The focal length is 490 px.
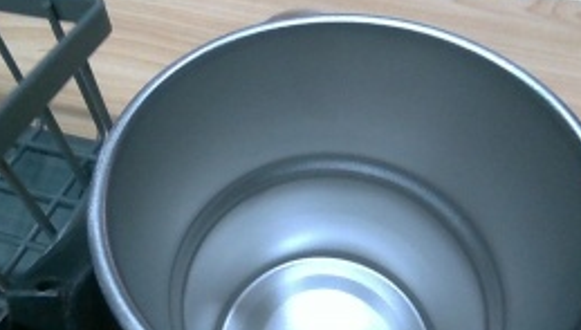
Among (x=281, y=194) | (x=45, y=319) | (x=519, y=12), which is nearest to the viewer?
(x=45, y=319)

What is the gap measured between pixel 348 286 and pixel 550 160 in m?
0.063

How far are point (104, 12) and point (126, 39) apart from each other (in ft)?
0.587

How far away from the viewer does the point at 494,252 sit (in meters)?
0.095

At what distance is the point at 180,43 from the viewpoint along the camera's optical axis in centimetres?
30.3

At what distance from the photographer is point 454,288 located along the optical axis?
10.8 centimetres

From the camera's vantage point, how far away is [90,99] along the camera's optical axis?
0.156m

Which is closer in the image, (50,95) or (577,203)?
(577,203)

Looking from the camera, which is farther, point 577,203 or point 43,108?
point 43,108

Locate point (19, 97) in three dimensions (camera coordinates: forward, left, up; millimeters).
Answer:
(114, 63, 16)

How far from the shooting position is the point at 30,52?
0.300 metres

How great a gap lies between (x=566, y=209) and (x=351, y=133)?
0.045 metres

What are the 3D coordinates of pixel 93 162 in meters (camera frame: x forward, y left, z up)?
(0.177, 0.072, 0.001)

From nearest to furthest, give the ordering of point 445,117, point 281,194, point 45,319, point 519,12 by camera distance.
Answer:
point 45,319 < point 445,117 < point 281,194 < point 519,12

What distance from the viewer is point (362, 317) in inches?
4.82

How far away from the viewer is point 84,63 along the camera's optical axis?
136mm

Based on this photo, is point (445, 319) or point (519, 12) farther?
point (519, 12)

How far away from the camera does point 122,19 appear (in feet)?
1.058

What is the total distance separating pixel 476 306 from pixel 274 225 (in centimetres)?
5.0

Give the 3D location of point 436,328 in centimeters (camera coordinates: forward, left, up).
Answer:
(11.5, -3.5, -3.9)

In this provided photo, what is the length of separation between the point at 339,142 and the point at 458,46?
3.3 cm

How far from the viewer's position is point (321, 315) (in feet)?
0.405

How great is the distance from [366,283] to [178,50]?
0.710ft
